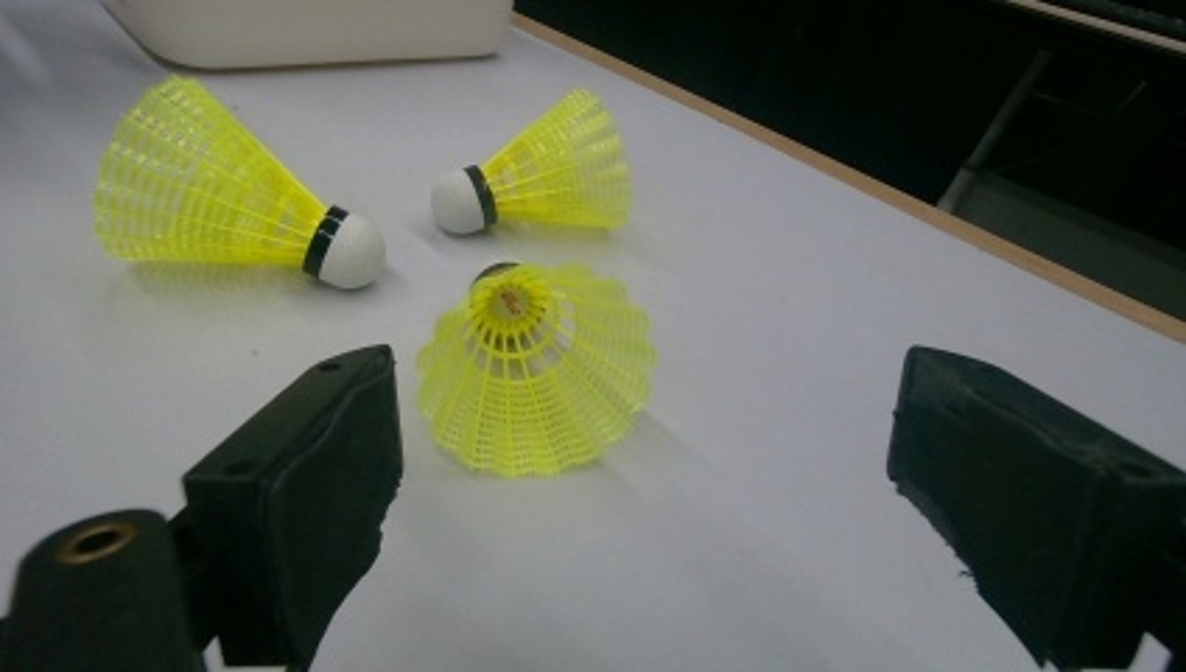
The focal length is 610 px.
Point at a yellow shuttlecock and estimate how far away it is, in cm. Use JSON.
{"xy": [538, 357], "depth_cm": 20.6}
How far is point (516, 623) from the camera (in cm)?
14.4
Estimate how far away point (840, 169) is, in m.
0.492
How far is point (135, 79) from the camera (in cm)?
32.3
